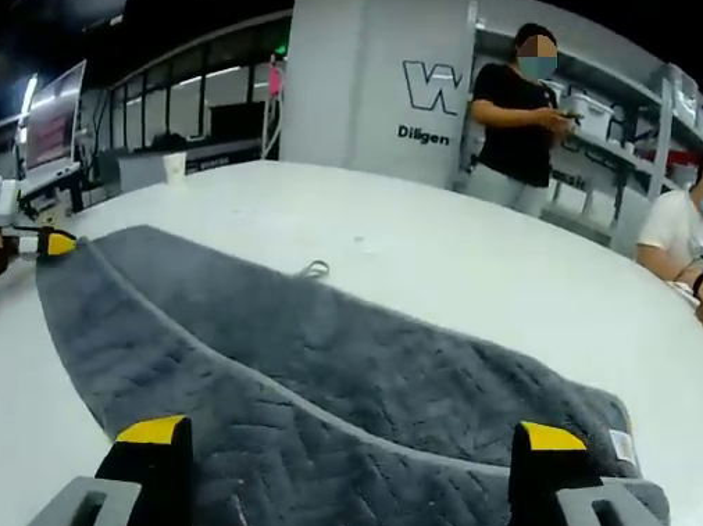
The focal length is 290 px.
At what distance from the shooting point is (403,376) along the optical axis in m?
0.196

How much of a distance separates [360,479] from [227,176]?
88.1cm

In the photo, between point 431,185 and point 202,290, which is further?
point 431,185

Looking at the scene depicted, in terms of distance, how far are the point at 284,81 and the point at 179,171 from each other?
7.328 ft

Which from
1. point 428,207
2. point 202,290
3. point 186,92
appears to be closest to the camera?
point 202,290

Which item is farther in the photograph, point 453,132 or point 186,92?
point 186,92

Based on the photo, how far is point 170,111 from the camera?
147.43 inches

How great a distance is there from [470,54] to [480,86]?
1402 millimetres

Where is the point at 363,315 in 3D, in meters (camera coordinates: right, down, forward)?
(0.011, 0.047, 0.259)

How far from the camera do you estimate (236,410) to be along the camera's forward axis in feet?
0.506

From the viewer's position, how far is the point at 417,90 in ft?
7.296

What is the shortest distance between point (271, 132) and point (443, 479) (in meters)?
2.885

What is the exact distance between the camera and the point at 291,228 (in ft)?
1.458

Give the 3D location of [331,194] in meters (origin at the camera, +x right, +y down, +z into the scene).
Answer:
(-0.045, -0.156, 0.659)

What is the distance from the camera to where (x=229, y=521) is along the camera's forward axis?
89 mm

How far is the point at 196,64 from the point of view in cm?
326.7

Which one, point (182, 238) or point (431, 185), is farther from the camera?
point (431, 185)

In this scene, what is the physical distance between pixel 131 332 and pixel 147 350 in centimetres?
3.5

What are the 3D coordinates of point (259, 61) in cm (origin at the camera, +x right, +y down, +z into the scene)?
(-114.5, -264.5, 302.0)

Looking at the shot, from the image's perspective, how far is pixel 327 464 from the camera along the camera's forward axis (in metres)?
0.131

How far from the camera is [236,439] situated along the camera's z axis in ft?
0.445

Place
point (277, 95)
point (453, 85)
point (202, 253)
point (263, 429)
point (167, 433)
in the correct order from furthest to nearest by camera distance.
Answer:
point (277, 95) > point (453, 85) > point (202, 253) > point (263, 429) > point (167, 433)

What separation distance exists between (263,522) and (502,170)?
4.368 ft
